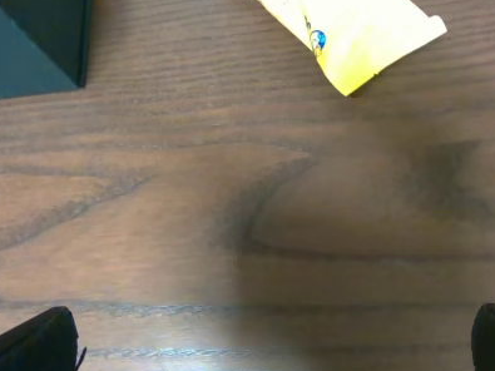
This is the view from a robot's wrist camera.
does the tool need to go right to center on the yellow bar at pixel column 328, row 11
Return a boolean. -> True
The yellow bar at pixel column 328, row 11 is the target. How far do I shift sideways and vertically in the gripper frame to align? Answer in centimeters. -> It's 2.8 cm right and 6.8 cm up in the gripper's frame.
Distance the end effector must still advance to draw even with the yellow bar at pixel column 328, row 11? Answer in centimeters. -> About 13.5 cm along the axis.
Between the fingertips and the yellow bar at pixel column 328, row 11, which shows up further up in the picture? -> The yellow bar at pixel column 328, row 11 is further up in the picture.
